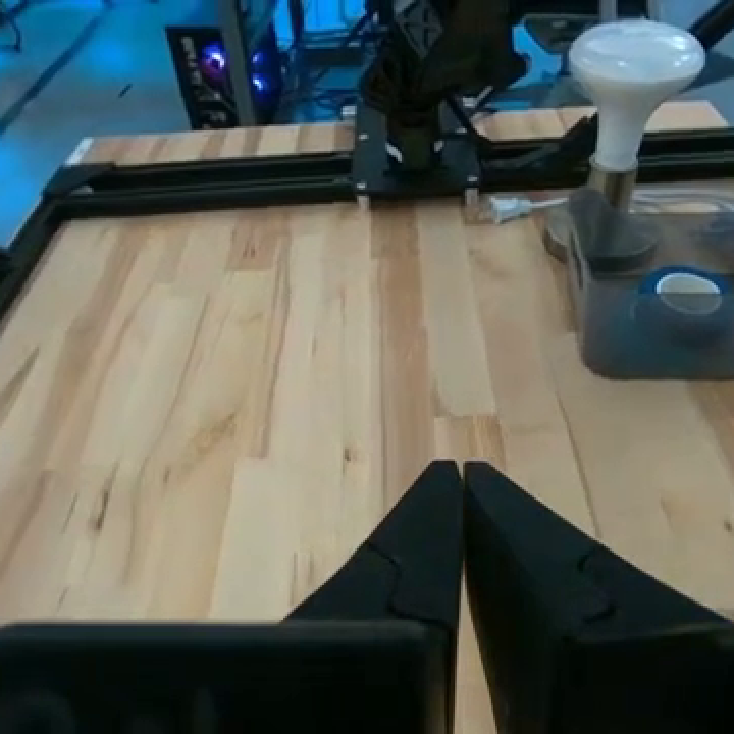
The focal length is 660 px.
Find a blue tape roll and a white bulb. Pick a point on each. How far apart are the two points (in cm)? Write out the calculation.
Blue tape roll: at (686, 306), depth ≈ 42.1 cm
White bulb: at (635, 58), depth ≈ 45.8 cm
Difference in the image plane ≈ 17.9 cm
Depth difference = 45.8 - 42.1 = 3.7 cm
Distance = sqrt(difference in the image plane^2 + depth difference^2) = sqrt(17.9^2 + 3.7^2) = 18.3 cm
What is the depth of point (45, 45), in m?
3.717
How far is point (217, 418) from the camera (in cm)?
46.3
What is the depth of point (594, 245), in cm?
55.3
